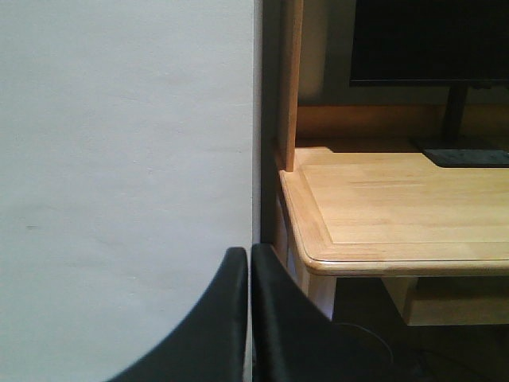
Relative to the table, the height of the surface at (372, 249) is 0.0 cm.
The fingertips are 22.3 cm off the table.
